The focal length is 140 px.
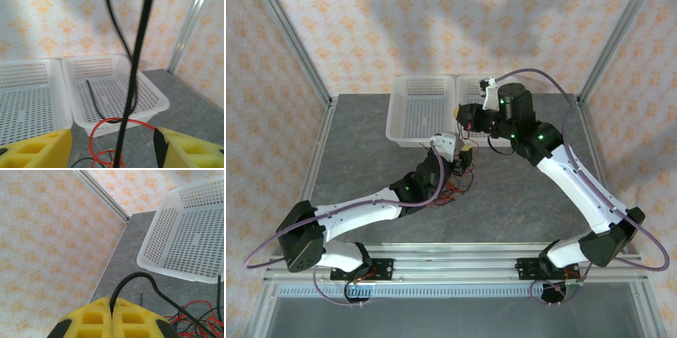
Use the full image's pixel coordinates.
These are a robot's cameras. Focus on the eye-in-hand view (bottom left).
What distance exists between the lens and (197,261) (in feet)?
1.437

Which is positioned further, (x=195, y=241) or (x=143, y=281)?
(x=143, y=281)

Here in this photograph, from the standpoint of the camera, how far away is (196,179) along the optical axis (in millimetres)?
472

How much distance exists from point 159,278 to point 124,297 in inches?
6.68

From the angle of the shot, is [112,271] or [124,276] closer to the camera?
[124,276]

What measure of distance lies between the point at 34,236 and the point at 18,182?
0.719 ft

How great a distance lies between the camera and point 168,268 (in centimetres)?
50.0

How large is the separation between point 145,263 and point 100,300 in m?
0.412

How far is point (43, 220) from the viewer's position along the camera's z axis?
24.15 inches

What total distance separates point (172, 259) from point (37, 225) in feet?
1.901

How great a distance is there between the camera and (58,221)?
65.4 cm

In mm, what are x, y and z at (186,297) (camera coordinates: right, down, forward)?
(224, 136, 417)

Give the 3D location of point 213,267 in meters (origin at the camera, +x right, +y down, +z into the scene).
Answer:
(0.296, 0.043, 0.399)

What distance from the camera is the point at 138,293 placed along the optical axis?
54.1 centimetres

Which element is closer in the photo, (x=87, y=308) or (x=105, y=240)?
(x=87, y=308)

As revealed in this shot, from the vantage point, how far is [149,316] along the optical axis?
0.216 ft

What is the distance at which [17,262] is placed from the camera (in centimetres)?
56.8

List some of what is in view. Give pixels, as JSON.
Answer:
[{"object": "black cable", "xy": [140, 273]}]
